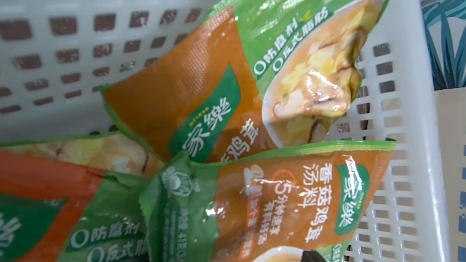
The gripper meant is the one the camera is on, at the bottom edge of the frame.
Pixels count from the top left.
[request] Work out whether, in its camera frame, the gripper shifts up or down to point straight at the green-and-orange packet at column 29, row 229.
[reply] Move the hand up.
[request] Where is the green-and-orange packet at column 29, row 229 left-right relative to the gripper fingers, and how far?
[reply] About 69 millimetres to the left.
